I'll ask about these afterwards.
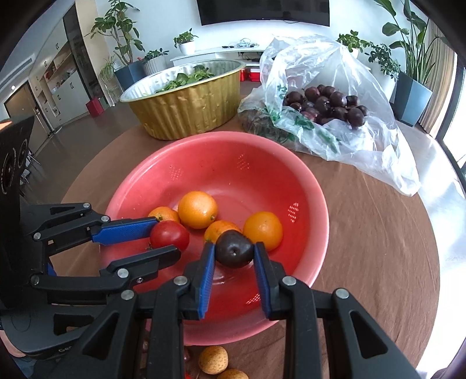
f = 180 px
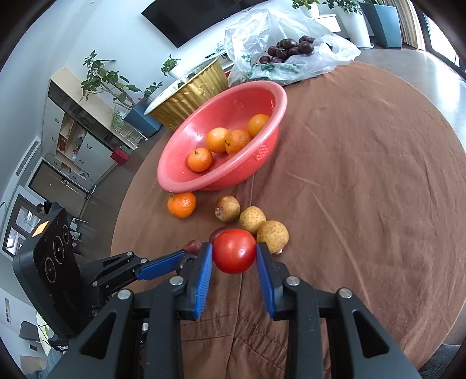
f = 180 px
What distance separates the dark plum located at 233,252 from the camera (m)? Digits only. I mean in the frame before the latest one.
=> 0.111
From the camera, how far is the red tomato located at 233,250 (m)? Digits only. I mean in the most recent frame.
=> 0.112
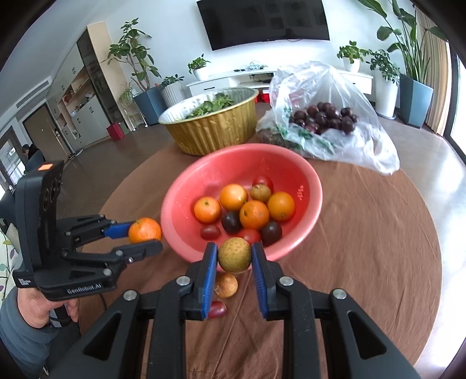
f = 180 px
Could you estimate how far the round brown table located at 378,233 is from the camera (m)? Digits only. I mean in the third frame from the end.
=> 0.157
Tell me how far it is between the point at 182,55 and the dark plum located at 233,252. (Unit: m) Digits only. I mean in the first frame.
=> 2.239
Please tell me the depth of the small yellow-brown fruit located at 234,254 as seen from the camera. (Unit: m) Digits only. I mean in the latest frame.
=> 0.113
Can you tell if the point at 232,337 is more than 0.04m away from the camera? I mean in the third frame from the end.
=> yes
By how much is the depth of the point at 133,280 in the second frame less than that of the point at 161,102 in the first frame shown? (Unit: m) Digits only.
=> 0.059
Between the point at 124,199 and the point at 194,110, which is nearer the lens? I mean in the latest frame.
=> point at 124,199
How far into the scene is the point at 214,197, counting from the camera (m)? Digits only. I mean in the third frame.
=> 0.281
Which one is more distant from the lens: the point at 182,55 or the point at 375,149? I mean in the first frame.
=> point at 182,55
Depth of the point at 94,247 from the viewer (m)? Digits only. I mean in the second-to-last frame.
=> 1.916
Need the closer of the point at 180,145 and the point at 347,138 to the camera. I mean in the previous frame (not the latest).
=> point at 347,138
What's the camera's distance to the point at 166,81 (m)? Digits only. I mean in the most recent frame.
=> 1.714
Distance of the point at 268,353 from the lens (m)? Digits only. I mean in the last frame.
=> 0.128
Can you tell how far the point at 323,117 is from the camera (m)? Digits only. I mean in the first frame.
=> 0.229
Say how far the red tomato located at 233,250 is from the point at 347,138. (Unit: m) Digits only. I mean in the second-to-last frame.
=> 0.170
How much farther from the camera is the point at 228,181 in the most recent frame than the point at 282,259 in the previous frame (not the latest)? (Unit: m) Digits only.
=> 0.144
